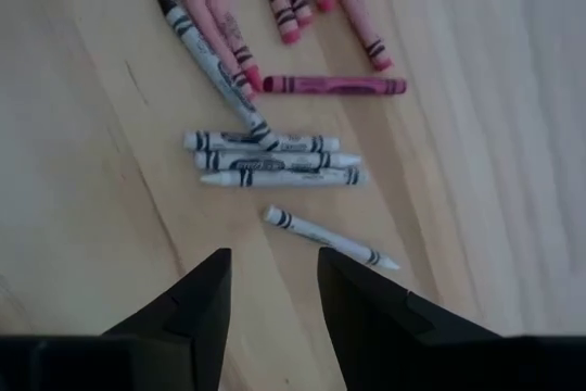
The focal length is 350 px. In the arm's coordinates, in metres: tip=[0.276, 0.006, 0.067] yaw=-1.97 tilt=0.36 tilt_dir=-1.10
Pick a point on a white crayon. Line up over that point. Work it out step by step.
White crayon: pixel (278, 217)
Going straight down, the gripper lands at: (229, 219)
Gap right in the picture ≈ 0.025 m
Gap up in the picture ≈ 0.001 m
Picture right, in the arm's axes = (cos(yaw), sin(yaw)) = (cos(-1.97), sin(-1.97)) = (-0.389, -0.921)
Picture up, in the arm's axes = (-sin(yaw), cos(yaw)) = (0.921, -0.389)
Move = gap right * picture right + gap up * picture up = 0.025 * (-0.389, -0.921) + 0.001 * (0.921, -0.389) = (-0.009, -0.023) m
Goal = tip + move = (0.276, 0.006) + (-0.009, -0.023) = (0.267, -0.017) m
Length of the move = sqrt((-0.009)^2 + (-0.023)^2) = 0.025 m
Lined up before the move (within 0.02 m)? 0.025 >= 0.02, so no
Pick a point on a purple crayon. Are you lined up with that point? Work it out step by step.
Purple crayon: pixel (280, 85)
Going straight down, the gripper lands at: (229, 219)
Gap right in the picture ≈ 0.025 m
Gap up in the picture ≈ 0.069 m
Picture right, in the arm's axes = (cos(yaw), sin(yaw)) = (cos(-1.97), sin(-1.97)) = (-0.389, -0.921)
Picture up, in the arm's axes = (-sin(yaw), cos(yaw)) = (0.921, -0.389)
Move = gap right * picture right + gap up * picture up = 0.025 * (-0.389, -0.921) + 0.069 * (0.921, -0.389) = (0.054, -0.050) m
Goal = tip + move = (0.276, 0.006) + (0.054, -0.050) = (0.330, -0.044) m
Length of the move = sqrt(0.054^2 + (-0.050)^2) = 0.074 m
Lined up (within 0.02 m)? 0.074 >= 0.02, so no
